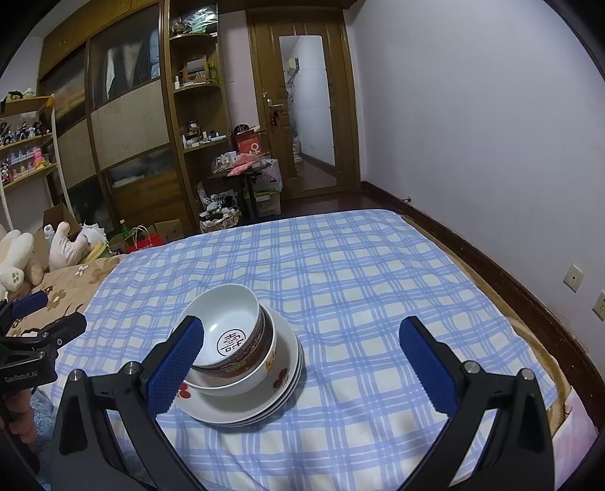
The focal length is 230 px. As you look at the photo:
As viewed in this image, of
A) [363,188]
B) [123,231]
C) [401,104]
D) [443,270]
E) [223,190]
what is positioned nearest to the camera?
[443,270]

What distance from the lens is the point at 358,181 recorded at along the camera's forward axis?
7.468ft

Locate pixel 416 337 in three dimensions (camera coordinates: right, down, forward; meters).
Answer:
(0.048, 0.036, 0.084)

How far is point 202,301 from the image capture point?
0.277 metres

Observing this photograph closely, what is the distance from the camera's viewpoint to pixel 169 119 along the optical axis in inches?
45.56

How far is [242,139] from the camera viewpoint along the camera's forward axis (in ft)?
5.652

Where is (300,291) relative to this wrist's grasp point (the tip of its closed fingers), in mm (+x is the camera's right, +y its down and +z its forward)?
(-3, 33, 265)

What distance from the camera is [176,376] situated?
71 millimetres

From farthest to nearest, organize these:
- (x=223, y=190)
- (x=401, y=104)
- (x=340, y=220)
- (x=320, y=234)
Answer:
(x=223, y=190) → (x=401, y=104) → (x=340, y=220) → (x=320, y=234)

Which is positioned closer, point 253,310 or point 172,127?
point 253,310

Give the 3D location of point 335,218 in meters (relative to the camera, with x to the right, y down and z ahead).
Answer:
(0.093, -0.089, 0.636)

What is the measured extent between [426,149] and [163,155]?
70.37 inches

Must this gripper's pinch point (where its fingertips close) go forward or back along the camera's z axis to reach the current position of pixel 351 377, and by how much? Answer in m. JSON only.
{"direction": "forward", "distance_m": 0.107}

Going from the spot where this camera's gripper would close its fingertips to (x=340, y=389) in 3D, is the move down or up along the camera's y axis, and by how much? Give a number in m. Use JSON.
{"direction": "down", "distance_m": 0.121}

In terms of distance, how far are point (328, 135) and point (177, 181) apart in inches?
56.78

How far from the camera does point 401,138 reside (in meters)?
1.486

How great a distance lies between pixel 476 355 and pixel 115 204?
2108 millimetres

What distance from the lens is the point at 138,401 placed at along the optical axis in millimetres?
45

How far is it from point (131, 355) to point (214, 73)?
1.776m

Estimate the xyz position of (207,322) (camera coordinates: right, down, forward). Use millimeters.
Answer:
(-124, 94, 278)

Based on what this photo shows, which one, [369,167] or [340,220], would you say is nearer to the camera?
[340,220]

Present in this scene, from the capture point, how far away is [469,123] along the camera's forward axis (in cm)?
82.7

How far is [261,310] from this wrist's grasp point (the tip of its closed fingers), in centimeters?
12.1

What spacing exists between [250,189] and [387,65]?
1439 mm

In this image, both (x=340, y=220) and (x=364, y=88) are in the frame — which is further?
(x=364, y=88)

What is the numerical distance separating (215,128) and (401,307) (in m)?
1.708

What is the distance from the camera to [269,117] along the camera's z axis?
180.8 centimetres
